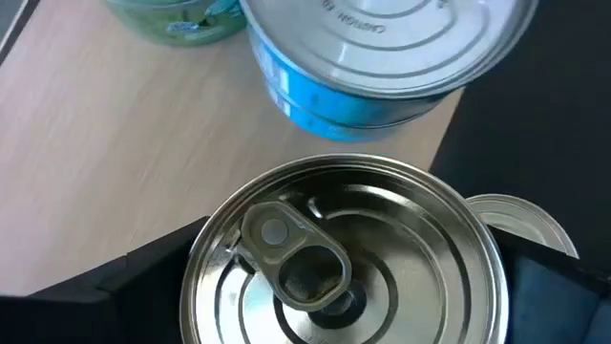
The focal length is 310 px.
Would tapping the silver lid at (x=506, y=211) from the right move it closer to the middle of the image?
yes
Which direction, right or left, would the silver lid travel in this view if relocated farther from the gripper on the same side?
right
